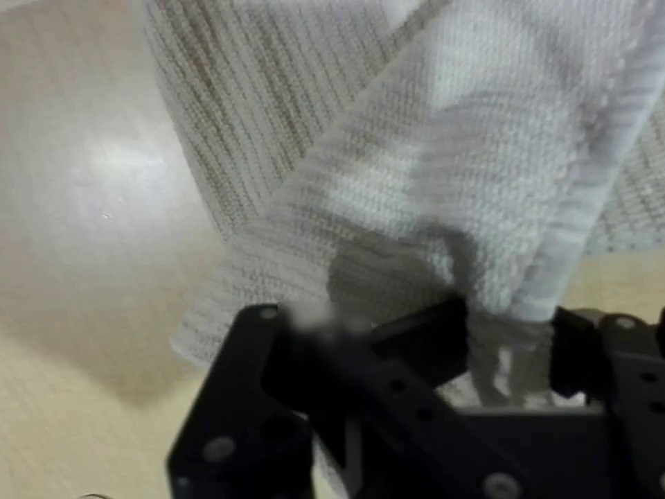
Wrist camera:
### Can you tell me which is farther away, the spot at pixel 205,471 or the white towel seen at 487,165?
The white towel seen at 487,165

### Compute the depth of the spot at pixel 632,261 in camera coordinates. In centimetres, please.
21.7 cm

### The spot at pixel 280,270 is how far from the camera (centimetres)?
17.1 cm

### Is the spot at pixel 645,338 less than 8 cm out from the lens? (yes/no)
No

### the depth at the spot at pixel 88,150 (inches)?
10.0 in

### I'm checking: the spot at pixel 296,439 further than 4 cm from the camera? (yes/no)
Yes

